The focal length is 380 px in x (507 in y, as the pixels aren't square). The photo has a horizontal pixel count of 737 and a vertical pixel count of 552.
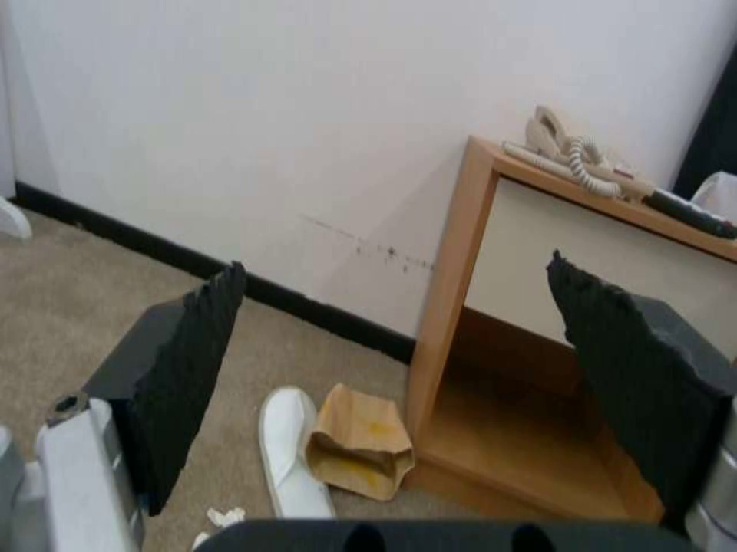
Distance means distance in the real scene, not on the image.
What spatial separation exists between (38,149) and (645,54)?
137.9cm

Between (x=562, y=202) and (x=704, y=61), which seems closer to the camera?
(x=562, y=202)

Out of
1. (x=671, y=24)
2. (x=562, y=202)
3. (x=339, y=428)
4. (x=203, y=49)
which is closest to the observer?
(x=562, y=202)

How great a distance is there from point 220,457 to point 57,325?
40.2cm

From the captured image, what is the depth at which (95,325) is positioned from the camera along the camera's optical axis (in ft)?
2.393

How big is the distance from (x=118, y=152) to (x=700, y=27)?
1237 millimetres

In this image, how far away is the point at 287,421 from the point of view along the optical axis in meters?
0.641

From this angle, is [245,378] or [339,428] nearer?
[339,428]

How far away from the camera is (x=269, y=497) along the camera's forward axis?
559 millimetres

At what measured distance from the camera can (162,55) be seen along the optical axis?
82.3 centimetres

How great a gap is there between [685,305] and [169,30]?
3.319 ft

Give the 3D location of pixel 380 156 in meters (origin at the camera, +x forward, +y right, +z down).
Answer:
(0.817, 0.021, -0.198)

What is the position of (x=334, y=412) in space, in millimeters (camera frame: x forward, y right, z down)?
(603, -59, 166)

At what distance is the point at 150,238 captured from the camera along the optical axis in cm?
94.8

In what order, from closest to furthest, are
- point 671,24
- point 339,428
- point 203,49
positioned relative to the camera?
1. point 339,428
2. point 671,24
3. point 203,49

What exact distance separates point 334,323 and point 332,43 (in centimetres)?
48.2

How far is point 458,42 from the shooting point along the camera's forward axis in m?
0.732

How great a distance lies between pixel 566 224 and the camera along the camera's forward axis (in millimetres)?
486

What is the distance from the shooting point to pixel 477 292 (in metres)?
0.534

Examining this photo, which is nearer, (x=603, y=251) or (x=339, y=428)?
(x=603, y=251)

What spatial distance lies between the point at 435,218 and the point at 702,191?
48.3 centimetres

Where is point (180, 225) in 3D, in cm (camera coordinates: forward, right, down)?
(93.7, -48.2, -9.5)

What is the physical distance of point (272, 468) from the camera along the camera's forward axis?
0.578 m
